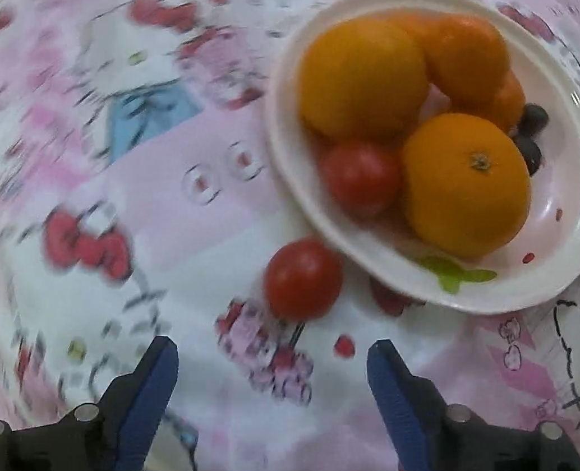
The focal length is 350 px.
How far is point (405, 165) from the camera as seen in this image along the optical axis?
0.132 meters

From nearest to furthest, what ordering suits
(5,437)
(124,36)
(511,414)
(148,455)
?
1. (5,437)
2. (148,455)
3. (511,414)
4. (124,36)

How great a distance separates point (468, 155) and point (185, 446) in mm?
157

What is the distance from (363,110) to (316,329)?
0.306 feet

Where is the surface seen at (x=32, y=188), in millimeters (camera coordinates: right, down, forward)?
(-124, -25, 133)

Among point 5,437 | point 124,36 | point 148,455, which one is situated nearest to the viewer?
point 5,437

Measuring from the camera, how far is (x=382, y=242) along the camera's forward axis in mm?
143

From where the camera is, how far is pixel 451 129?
0.400 feet

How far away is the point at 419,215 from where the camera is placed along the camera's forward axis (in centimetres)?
13.2

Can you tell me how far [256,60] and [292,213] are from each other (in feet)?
0.297

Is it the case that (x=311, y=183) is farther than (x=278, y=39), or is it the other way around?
(x=278, y=39)

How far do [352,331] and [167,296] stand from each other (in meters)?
0.080

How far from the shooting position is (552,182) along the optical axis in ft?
0.520

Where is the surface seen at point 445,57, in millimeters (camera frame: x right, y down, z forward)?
(69, -79, 127)

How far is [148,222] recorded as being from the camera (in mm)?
144

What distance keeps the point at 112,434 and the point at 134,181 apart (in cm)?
11.6

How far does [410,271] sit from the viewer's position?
13.4 cm

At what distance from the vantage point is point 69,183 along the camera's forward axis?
0.468ft

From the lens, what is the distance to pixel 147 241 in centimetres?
14.2

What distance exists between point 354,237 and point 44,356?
14.2cm

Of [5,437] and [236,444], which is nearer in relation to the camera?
[5,437]

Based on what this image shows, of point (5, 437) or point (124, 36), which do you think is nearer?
point (5, 437)

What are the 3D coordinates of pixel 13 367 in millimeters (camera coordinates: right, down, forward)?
(-135, 63, 119)
